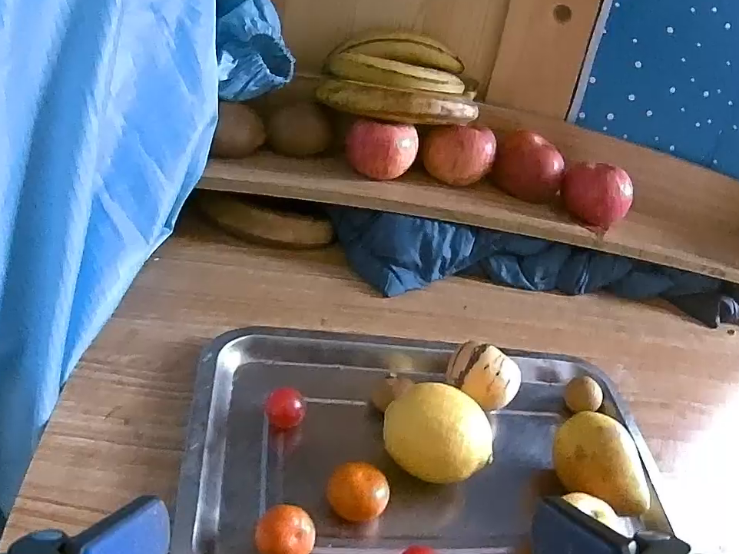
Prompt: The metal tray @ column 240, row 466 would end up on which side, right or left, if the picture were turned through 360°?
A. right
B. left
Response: B.

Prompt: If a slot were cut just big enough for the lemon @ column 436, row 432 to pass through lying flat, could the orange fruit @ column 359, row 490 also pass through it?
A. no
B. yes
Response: B.

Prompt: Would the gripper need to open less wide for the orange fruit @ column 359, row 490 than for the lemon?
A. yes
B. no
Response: A.

